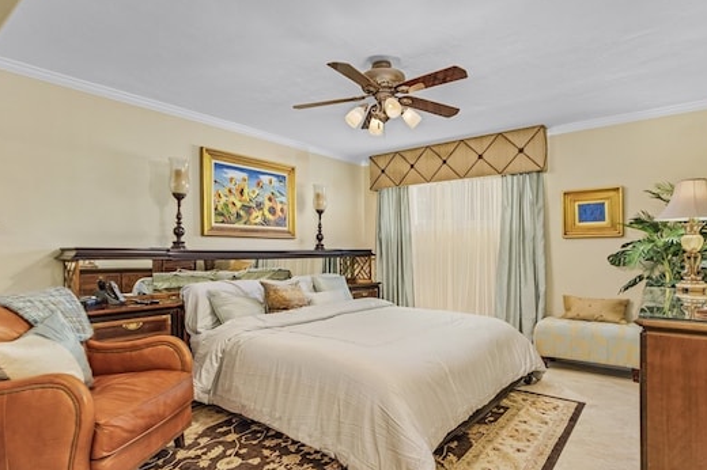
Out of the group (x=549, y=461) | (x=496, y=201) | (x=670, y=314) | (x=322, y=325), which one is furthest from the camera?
(x=496, y=201)

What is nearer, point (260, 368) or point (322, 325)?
point (260, 368)

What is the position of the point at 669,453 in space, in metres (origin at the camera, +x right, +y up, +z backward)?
(1.34, -0.92, -1.61)

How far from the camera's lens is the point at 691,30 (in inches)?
96.7

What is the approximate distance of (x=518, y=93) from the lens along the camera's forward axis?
3462mm

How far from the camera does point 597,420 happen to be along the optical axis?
2.67m

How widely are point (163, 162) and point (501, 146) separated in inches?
139

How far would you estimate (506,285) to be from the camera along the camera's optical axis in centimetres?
456

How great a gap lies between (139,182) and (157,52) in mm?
1250

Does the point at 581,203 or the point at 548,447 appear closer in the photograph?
the point at 548,447

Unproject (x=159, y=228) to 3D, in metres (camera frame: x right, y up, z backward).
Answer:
(-1.74, 0.05, -3.79)

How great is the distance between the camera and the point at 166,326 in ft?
10.3

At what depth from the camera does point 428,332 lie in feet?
9.14

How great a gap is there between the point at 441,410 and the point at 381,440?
417 mm

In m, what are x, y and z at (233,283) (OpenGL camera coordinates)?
(-1.02, -0.42, -3.53)

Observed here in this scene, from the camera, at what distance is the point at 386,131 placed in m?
4.62

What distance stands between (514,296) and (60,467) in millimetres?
4144

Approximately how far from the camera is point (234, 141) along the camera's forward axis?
4431 millimetres

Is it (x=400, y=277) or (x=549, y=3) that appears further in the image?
(x=400, y=277)

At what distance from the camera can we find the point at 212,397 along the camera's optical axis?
2.86m

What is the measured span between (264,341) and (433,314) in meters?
1.46

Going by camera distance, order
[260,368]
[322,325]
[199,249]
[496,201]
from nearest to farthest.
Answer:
1. [260,368]
2. [322,325]
3. [199,249]
4. [496,201]

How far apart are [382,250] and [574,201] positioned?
2.48 metres
